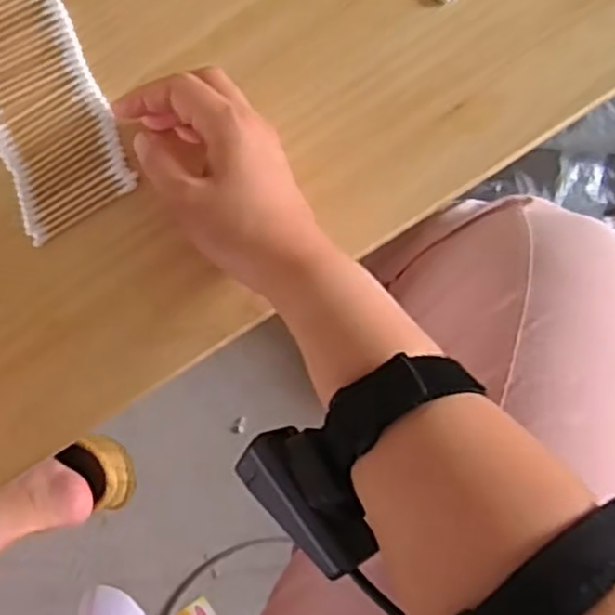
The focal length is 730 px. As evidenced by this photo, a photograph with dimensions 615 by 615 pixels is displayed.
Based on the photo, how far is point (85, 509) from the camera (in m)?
0.741

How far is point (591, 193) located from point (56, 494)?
0.642 meters

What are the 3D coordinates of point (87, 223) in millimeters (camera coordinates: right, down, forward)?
(-134, -50, 424)

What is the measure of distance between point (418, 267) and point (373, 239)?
0.050 metres

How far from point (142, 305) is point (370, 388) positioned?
172 mm

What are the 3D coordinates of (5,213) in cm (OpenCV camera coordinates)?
(-18.6, -5.8, 42.4)

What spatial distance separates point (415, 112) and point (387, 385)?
201 mm

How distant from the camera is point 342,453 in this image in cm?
31.5

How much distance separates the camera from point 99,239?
1.392 feet

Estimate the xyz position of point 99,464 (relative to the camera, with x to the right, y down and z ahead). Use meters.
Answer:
(-0.231, 0.171, 0.775)

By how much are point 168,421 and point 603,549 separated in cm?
76.5

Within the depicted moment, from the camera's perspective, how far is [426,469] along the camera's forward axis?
28.0 cm

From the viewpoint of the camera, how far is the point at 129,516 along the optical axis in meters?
0.938

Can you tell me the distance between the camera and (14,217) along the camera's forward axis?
0.425 meters

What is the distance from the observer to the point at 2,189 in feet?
1.393

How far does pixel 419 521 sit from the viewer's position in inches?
10.98

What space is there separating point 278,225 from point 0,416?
208mm

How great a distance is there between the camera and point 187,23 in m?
0.444
